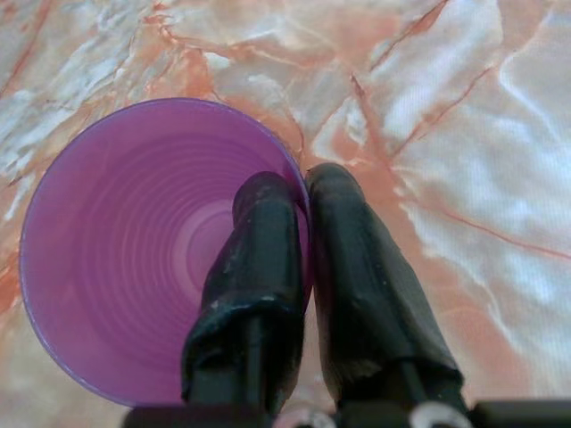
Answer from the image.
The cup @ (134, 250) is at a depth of 5in.
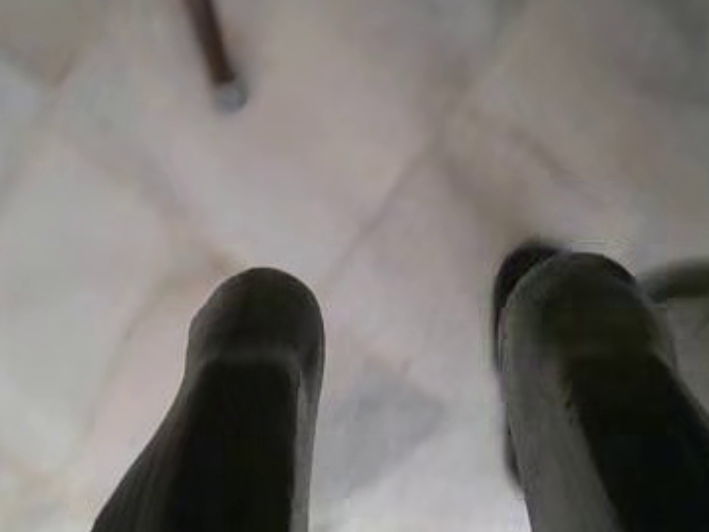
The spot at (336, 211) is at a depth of 23in.
